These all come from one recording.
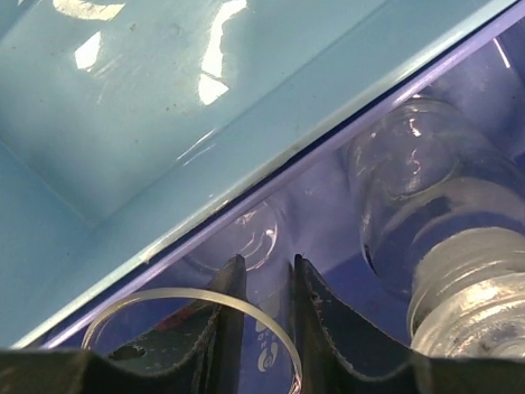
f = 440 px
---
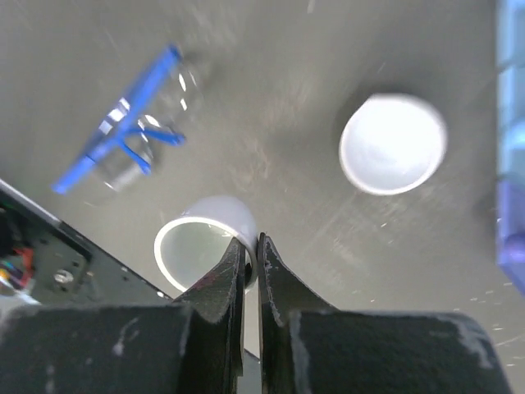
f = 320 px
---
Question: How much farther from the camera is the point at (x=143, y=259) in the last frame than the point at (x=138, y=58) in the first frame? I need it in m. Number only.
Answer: 0.167

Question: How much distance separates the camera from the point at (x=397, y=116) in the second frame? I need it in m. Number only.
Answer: 0.210

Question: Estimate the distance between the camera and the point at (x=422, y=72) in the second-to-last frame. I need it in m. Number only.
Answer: 0.073

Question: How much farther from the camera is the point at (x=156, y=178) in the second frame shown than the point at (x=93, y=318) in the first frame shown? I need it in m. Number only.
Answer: 0.177

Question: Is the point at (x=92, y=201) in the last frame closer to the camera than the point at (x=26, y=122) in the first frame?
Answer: no

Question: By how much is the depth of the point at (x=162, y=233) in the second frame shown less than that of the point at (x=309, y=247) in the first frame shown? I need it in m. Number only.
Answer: 0.044

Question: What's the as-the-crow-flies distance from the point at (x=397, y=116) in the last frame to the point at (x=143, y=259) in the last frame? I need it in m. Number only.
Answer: 0.259

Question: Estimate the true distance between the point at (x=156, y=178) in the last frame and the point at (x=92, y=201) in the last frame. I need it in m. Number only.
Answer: 0.077

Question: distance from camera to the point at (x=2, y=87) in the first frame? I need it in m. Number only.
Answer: 0.160

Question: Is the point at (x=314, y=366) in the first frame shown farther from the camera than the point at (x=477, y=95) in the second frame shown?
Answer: no

